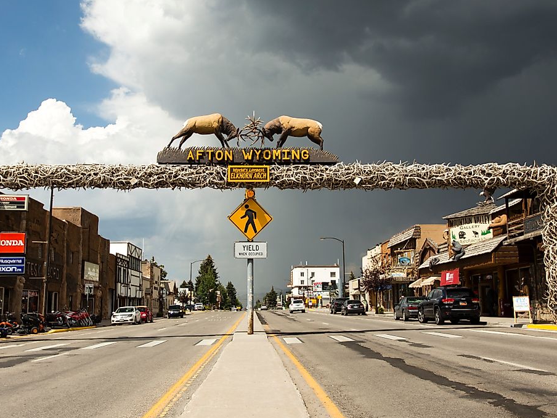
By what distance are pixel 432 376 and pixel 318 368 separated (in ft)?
8.07

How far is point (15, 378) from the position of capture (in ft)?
38.2

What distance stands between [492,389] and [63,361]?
10.9 m

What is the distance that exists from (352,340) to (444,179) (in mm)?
7685

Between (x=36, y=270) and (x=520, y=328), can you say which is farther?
(x=36, y=270)

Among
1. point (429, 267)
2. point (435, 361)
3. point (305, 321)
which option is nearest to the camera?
point (435, 361)

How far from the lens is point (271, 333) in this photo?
2507 centimetres

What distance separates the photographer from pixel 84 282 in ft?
193

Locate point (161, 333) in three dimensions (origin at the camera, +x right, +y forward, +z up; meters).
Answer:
(-5.91, 29.16, -6.30)

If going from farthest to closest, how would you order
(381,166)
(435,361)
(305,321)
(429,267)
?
1. (429,267)
2. (305,321)
3. (381,166)
4. (435,361)

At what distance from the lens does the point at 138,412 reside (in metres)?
7.58

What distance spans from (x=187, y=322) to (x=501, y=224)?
2663 cm

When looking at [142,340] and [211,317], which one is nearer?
[142,340]

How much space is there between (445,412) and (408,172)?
16.6 m

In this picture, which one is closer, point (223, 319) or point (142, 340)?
point (142, 340)

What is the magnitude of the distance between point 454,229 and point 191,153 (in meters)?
33.7

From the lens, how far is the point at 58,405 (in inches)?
328

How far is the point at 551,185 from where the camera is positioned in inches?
960

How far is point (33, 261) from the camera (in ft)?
148

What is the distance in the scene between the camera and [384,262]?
78.9 meters

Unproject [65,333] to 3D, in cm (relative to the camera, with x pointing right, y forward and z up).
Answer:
(-1257, 3374, -734)

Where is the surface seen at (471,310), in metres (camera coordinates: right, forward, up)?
(10.05, 30.70, -5.28)

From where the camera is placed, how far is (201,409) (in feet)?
23.2
